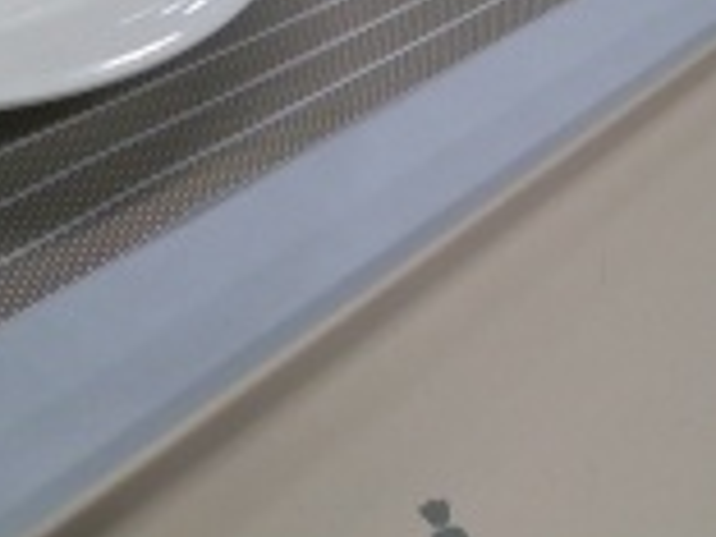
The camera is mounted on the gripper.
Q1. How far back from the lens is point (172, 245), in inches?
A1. 8.7 in

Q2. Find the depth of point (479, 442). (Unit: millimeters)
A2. 210 mm

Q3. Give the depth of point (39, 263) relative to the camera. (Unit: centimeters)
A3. 20.7 cm

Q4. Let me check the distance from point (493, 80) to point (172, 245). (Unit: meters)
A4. 0.119 m

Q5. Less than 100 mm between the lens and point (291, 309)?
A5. no

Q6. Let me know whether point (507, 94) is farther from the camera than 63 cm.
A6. no

